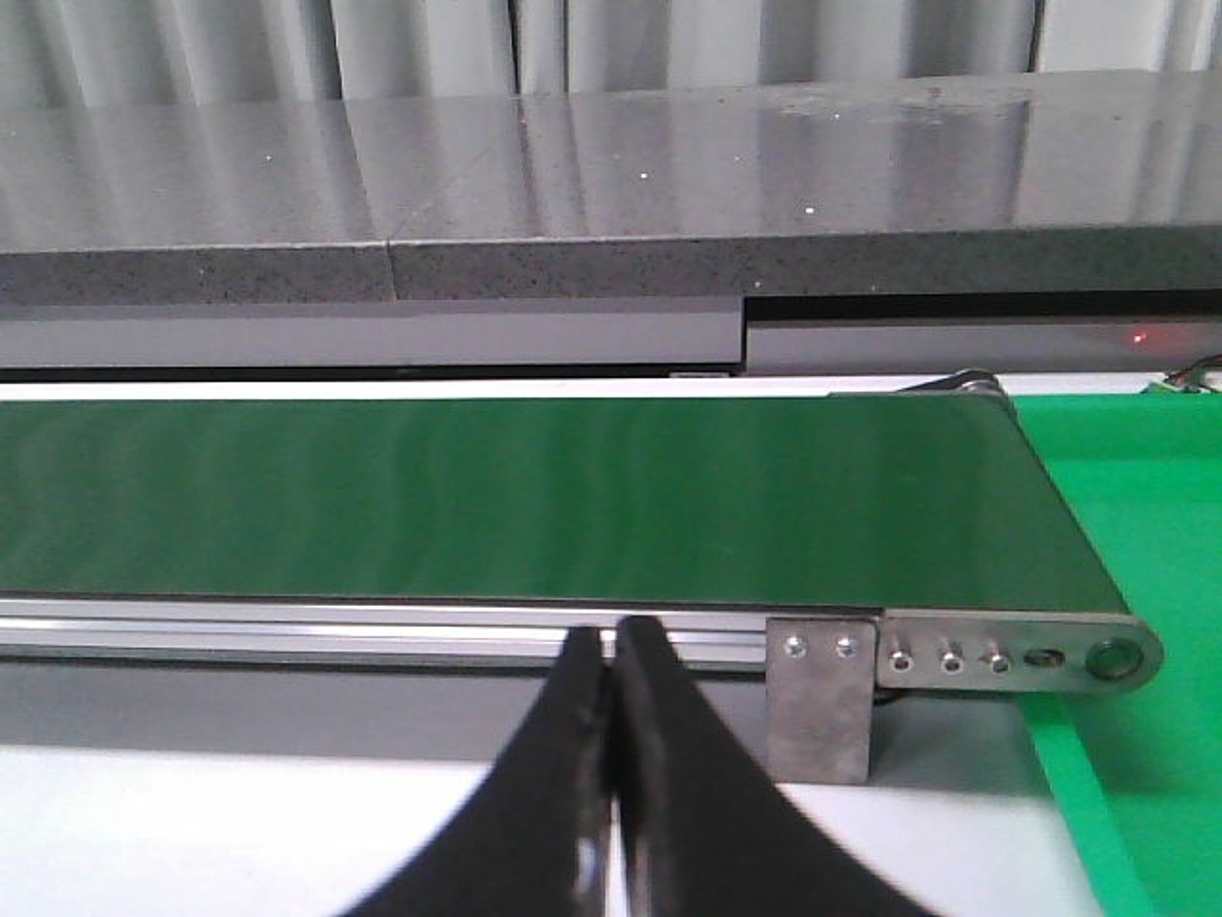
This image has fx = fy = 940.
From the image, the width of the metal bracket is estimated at 3.3 centimetres.
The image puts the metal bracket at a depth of 30.1 centimetres.
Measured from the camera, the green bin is 31.4 centimetres away.
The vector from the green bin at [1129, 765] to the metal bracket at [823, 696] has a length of 10.7 centimetres.
